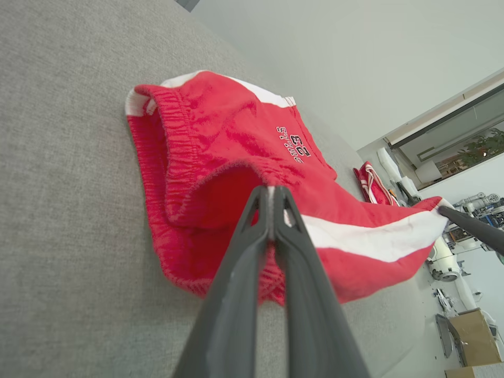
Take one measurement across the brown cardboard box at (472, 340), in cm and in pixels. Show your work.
Actual size: about 19.4 cm
Endpoints: (462, 345), (491, 333)
Size in pixels = sqrt((491 - 462)^2 + (345 - 333)^2) = 31 px
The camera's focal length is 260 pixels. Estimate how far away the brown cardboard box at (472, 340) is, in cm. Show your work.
Distance = focal length * actual size / size in pixels = 260 * 19.4 / 31 = 162.7 cm
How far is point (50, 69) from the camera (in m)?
0.149
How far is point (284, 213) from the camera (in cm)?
9.0
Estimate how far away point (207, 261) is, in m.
0.155
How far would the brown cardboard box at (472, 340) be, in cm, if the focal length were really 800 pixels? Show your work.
Distance = focal length * actual size / size in pixels = 800 * 19.4 / 31 = 500.6 cm
